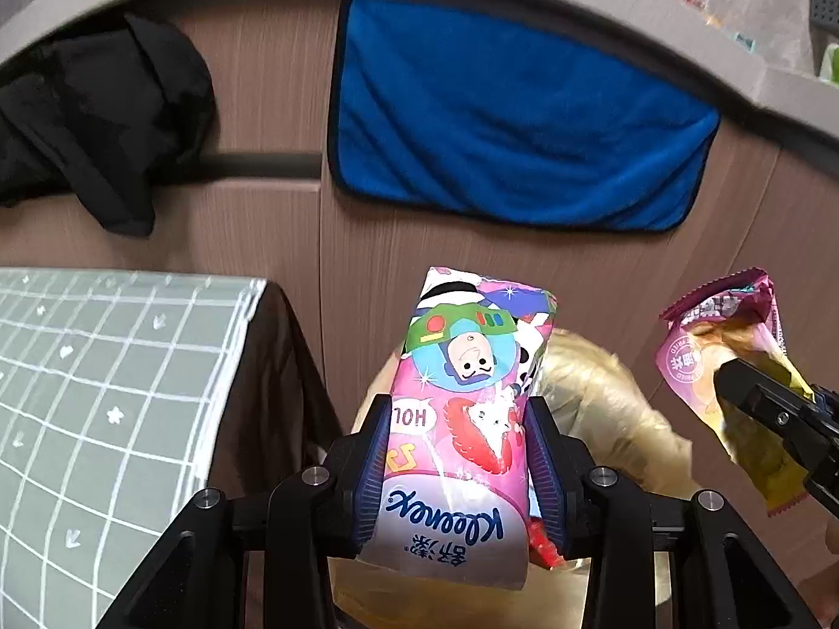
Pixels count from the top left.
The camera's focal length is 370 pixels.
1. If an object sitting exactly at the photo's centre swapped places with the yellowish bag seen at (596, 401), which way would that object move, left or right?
right
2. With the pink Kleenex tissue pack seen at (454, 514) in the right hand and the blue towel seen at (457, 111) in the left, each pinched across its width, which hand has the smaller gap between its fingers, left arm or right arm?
right arm
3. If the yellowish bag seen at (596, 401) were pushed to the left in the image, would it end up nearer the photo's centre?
yes
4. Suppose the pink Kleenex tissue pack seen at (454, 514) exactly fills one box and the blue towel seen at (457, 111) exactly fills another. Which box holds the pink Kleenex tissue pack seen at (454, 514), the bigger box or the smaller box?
the smaller box
